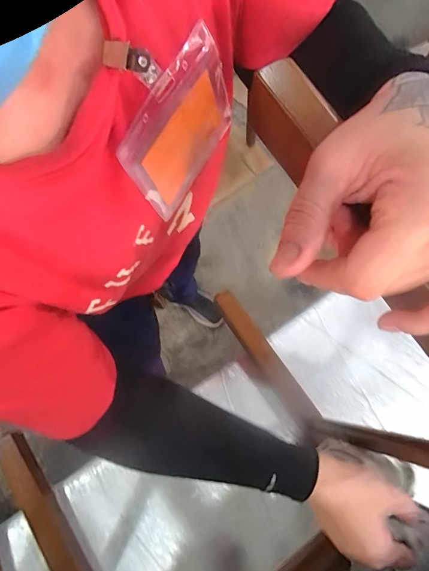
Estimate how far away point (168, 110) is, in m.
0.232
